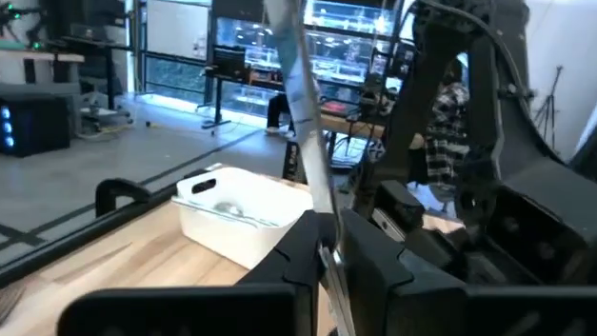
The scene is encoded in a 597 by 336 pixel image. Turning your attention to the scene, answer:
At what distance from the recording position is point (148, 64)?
417.3cm

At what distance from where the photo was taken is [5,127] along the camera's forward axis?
2.616 metres

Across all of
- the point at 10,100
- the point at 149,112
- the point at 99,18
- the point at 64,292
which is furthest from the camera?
the point at 149,112

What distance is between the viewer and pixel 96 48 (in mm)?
3392

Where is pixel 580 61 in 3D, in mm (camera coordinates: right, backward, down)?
(2171, -2347, -822)

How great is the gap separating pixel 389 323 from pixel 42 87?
3742mm

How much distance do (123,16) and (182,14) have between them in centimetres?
67.0

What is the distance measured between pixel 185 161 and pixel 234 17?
1.975m

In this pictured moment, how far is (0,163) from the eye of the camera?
8.087ft

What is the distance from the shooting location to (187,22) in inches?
153.77

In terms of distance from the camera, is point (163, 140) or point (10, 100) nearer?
point (10, 100)

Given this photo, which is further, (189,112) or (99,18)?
(189,112)

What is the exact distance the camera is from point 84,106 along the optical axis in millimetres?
3257

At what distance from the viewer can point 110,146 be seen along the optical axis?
3145mm

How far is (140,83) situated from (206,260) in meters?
4.473

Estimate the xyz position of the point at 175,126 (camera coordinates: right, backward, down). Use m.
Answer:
(-1.605, -4.037, -0.546)

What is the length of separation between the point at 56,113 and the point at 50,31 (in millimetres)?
822

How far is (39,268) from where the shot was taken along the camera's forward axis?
13.99 inches

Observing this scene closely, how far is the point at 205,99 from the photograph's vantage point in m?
4.180

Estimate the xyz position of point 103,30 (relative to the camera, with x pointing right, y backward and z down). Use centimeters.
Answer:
(-218.3, -344.9, -153.3)

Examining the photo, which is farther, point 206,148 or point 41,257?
point 206,148

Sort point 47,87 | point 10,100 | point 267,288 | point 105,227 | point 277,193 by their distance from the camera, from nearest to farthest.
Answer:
point 267,288 < point 105,227 < point 277,193 < point 10,100 < point 47,87

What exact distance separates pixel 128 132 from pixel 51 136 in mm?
777
